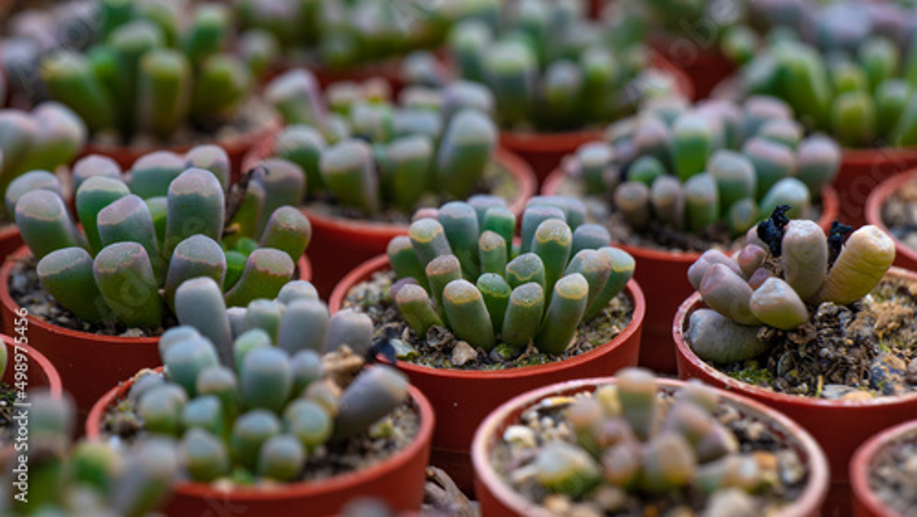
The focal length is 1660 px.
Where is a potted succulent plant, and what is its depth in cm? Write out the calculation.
Position in the image: (496, 308)
Edges: (331, 308), (631, 283)
Apparent size = sqrt((631 - 331)^2 + (308 - 283)^2) = 301 px
True size: about 5.4 cm
Distance from the camera = focal length * true size / apparent size = 1660 * 5.4 / 301 = 29.8 cm
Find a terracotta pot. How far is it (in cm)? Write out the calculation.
Position in the image: (501, 384)
Edges: (413, 384), (633, 362)
Apparent size = sqrt((633 - 413)^2 + (384 - 362)^2) = 221 px
True size: about 3.8 cm
Distance from the camera = focal length * true size / apparent size = 1660 * 3.8 / 221 = 28.5 cm
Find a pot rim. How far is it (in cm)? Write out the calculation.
Position in the image: (303, 484)
Edges: (87, 437), (428, 448)
Apparent size = sqrt((428 - 87)^2 + (448 - 437)^2) = 341 px
True size: about 5.3 cm
Distance from the camera = focal length * true size / apparent size = 1660 * 5.3 / 341 = 25.8 cm
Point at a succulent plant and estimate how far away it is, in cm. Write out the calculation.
Position in the image: (160, 233)
Edges: (24, 237), (310, 230)
Apparent size = sqrt((310 - 24)^2 + (237 - 230)^2) = 286 px
True size: about 5.1 cm
Distance from the camera = focal length * true size / apparent size = 1660 * 5.1 / 286 = 29.6 cm
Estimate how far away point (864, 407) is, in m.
0.27
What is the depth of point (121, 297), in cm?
29.2
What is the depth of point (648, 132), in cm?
35.1
